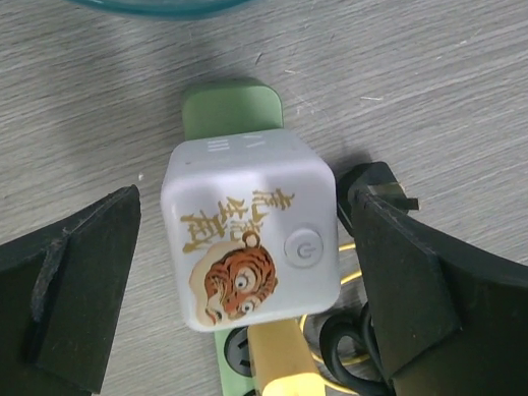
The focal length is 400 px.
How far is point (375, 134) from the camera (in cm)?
22.4
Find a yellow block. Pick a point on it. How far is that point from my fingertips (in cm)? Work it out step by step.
Where the fingertips would meet: pixel (244, 199), depth ≈ 14.9 cm
Yellow block: pixel (285, 371), depth ≈ 16.7 cm
Forward = object depth − fingertip depth = 16.7 − 14.9 = 1.8 cm
Right of the fingertips ≈ 1.7 cm
Down from the fingertips ≈ 7.5 cm
Distance = √(forward² + right² + down²) = √(1.8² + 1.7² + 7.5²) = 7.9 cm
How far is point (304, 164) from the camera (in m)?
0.126
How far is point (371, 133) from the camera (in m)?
0.223
